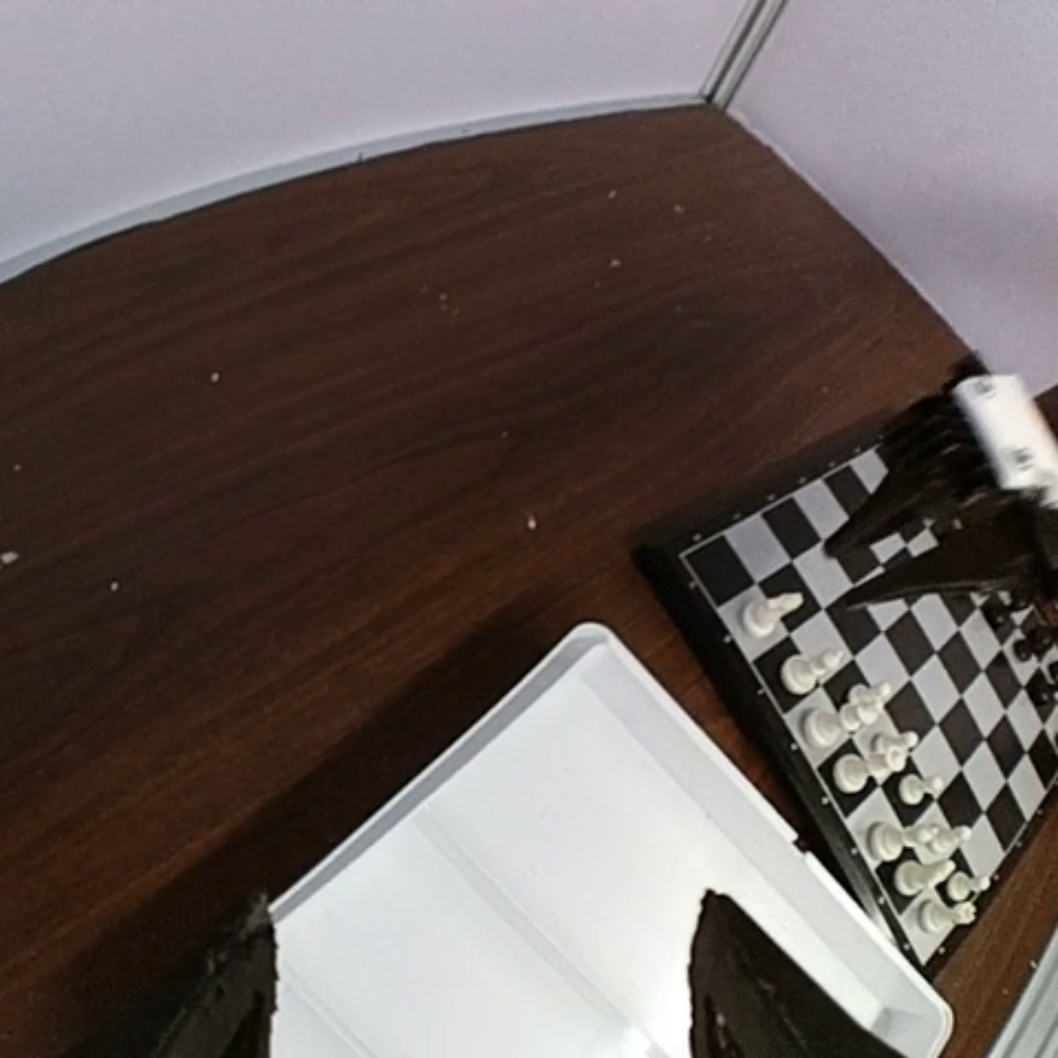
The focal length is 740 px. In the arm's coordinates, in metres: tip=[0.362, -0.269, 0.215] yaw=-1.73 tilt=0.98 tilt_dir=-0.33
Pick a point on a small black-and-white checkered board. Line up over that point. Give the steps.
Small black-and-white checkered board: pixel (955, 673)
Where the gripper would land: (362, 938)
Error right in the picture ≈ 0.335 m
Error up in the picture ≈ 0.128 m
Picture right, in the arm's axes = (cos(yaw), sin(yaw)) = (cos(-1.73), sin(-1.73)) = (-0.159, -0.987)
Picture up, in the arm's axes = (-sin(yaw), cos(yaw)) = (0.987, -0.159)
Move = error right * picture right + error up * picture up = 0.335 * (-0.159, -0.987) + 0.128 * (0.987, -0.159) = (0.073, -0.351) m
Target = tip + move = (0.362, -0.269) + (0.073, -0.351) = (0.435, -0.620) m
Length of the move = sqrt(0.073^2 + (-0.351)^2) = 0.359 m
Already lined up (within 0.02 m)? 0.359 >= 0.02, so no
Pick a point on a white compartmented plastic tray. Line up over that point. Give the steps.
White compartmented plastic tray: pixel (510, 913)
Where the gripper would land: (362, 938)
Error right in the picture ≈ 0.060 m
Error up in the picture ≈ 0.013 m
Picture right, in the arm's axes = (cos(yaw), sin(yaw)) = (cos(-1.73), sin(-1.73)) = (-0.159, -0.987)
Picture up, in the arm's axes = (-sin(yaw), cos(yaw)) = (0.987, -0.159)
Move = error right * picture right + error up * picture up = 0.060 * (-0.159, -0.987) + 0.013 * (0.987, -0.159) = (0.003, -0.061) m
Target = tip + move = (0.362, -0.269) + (0.003, -0.061) = (0.365, -0.330) m
Length of the move = sqrt(0.003^2 + (-0.061)^2) = 0.061 m
Already lined up (within 0.02 m)? 0.061 >= 0.02, so no
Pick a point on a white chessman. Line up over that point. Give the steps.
White chessman: pixel (803, 673)
Where the gripper would land: (362, 938)
Error right in the picture ≈ 0.205 m
Error up in the picture ≈ 0.119 m
Picture right, in the arm's axes = (cos(yaw), sin(yaw)) = (cos(-1.73), sin(-1.73)) = (-0.159, -0.987)
Picture up, in the arm's axes = (-sin(yaw), cos(yaw)) = (0.987, -0.159)
Move = error right * picture right + error up * picture up = 0.205 * (-0.159, -0.987) + 0.119 * (0.987, -0.159) = (0.085, -0.221) m
Target = tip + move = (0.362, -0.269) + (0.085, -0.221) = (0.447, -0.490) m
Length of the move = sqrt(0.085^2 + (-0.221)^2) = 0.237 m
Already lined up (within 0.02 m)? 0.237 >= 0.02, so no
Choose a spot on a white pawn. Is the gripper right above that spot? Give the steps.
White pawn: pixel (763, 616)
Where the gripper would land: (362, 938)
Error right in the picture ≈ 0.183 m
Error up in the picture ≈ 0.147 m
Picture right, in the arm's axes = (cos(yaw), sin(yaw)) = (cos(-1.73), sin(-1.73)) = (-0.159, -0.987)
Picture up, in the arm's axes = (-sin(yaw), cos(yaw)) = (0.987, -0.159)
Move = error right * picture right + error up * picture up = 0.183 * (-0.159, -0.987) + 0.147 * (0.987, -0.159) = (0.116, -0.204) m
Target = tip + move = (0.362, -0.269) + (0.116, -0.204) = (0.478, -0.473) m
Length of the move = sqrt(0.116^2 + (-0.204)^2) = 0.235 m
Lined up (within 0.02 m)? 0.235 >= 0.02, so no
